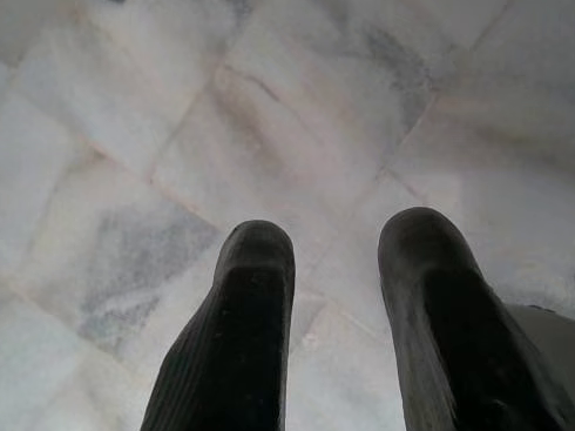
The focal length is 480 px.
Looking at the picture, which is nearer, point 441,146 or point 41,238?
point 441,146

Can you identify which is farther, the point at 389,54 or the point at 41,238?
the point at 41,238

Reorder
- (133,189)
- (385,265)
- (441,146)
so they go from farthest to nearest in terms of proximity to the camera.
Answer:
(133,189) → (441,146) → (385,265)

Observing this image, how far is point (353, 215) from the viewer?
644 mm

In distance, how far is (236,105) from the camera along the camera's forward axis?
675 mm

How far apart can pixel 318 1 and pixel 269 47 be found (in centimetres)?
9.1

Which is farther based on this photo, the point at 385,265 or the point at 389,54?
the point at 389,54

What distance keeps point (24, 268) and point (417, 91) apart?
633mm

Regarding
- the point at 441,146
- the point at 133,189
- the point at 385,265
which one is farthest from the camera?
the point at 133,189

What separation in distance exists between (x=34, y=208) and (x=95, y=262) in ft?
0.421

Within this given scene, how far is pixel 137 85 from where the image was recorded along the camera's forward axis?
702 millimetres

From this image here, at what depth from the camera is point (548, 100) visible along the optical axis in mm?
598

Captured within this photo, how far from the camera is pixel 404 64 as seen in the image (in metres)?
0.632

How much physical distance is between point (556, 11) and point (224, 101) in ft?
1.483

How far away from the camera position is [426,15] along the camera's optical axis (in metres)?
0.627

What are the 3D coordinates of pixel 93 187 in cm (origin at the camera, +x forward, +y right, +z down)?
(71.4, -28.7, -4.1)

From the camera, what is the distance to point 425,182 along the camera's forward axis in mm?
627

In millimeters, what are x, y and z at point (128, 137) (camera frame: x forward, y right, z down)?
(704, -232, -113)

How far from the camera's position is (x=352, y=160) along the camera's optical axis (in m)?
0.644

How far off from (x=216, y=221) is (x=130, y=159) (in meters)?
0.159

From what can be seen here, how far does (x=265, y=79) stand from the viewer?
667mm

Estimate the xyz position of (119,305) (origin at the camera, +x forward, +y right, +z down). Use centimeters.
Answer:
(70.8, -24.8, 13.3)

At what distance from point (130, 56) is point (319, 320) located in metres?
0.467
